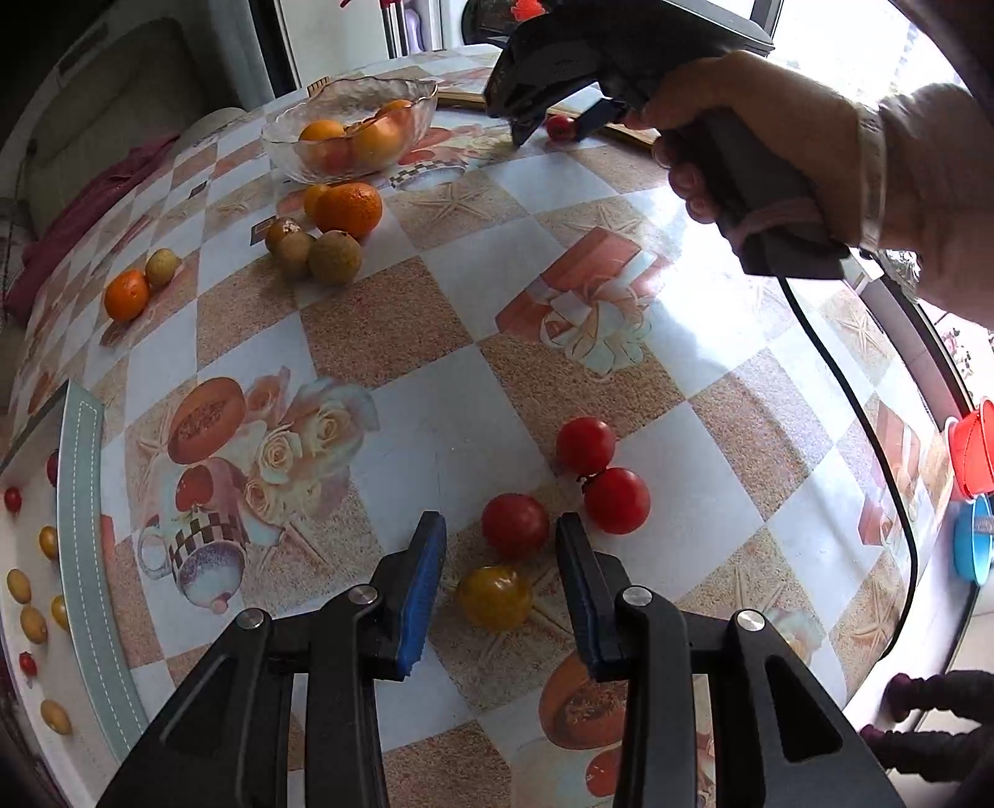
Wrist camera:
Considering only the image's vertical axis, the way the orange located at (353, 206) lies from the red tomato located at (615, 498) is up.
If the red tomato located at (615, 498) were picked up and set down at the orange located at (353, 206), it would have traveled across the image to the left.
